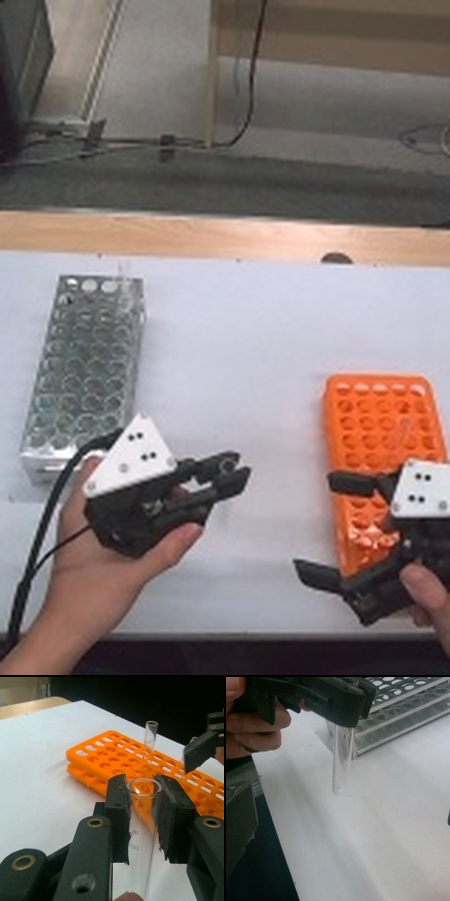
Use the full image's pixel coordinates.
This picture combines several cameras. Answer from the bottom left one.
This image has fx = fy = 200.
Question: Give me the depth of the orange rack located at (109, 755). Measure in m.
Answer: 0.313 m

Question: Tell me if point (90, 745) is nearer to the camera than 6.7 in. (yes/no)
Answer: no

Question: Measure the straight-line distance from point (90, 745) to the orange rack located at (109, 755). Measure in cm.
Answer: 3.8 cm

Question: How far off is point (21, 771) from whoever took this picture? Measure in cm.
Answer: 32.4 cm

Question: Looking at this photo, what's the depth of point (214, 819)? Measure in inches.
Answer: 2.9 in

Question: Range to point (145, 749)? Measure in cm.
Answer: 28.4 cm

